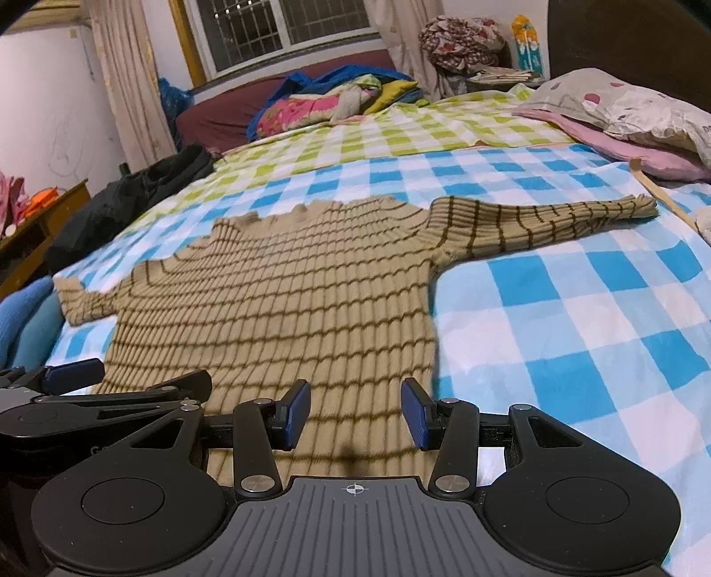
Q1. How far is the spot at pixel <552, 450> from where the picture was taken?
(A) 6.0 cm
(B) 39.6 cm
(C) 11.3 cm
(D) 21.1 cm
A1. (A)

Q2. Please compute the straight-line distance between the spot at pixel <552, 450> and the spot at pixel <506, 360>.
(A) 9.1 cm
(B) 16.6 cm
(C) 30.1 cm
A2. (B)

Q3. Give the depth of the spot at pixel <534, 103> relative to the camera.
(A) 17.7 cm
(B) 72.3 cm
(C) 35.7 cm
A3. (B)

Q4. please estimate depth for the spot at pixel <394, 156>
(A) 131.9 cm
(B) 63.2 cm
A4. (B)

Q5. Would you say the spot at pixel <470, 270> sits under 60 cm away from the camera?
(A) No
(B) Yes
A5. (B)

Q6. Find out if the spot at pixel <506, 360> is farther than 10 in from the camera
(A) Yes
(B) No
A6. (B)

